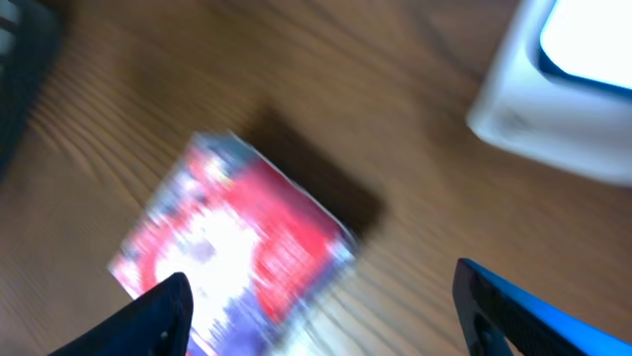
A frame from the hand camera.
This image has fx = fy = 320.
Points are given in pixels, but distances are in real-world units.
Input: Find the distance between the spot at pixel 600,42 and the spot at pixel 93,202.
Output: 0.393 meters.
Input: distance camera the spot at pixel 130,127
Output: 0.305 meters.
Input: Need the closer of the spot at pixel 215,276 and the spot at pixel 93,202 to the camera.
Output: The spot at pixel 215,276.
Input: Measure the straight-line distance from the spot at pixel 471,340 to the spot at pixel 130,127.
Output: 0.322 meters.
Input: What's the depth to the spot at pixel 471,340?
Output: 0.084 meters.
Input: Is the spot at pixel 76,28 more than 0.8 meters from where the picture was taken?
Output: Nope.
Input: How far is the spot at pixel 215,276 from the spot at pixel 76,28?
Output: 0.325 meters.
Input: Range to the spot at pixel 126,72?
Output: 0.311 meters.
